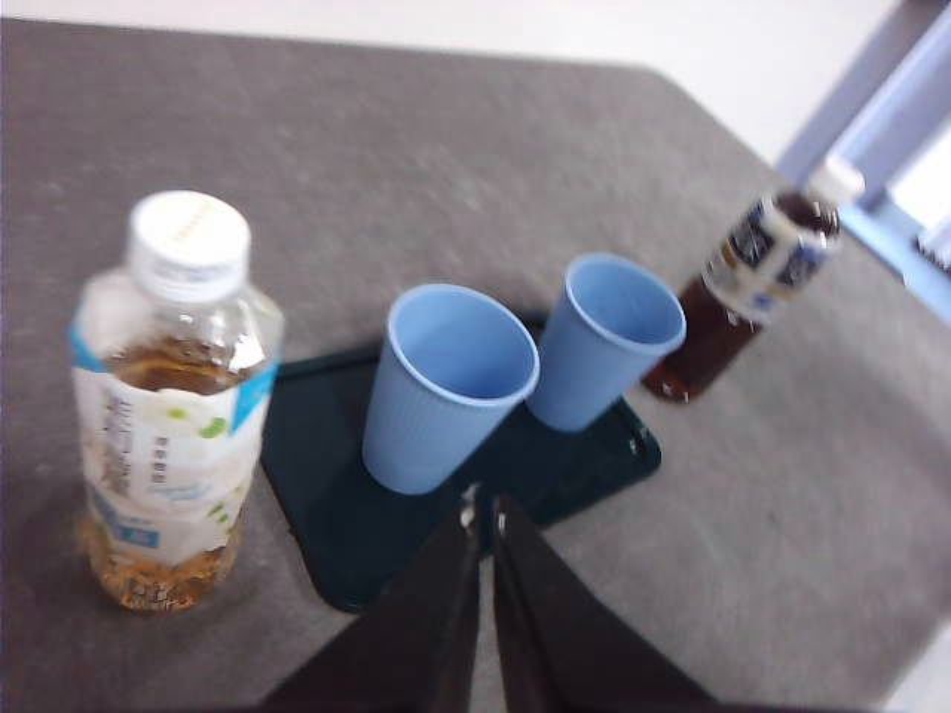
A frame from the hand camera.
Does reaching the pale bottle mean moving the hand left or right?
[A] left
[B] right
[A] left
Given the gripper's current pointing direction, how far ahead of the fingertips is the pale bottle?
[A] 84 mm
[B] 40 mm
[A] 84 mm
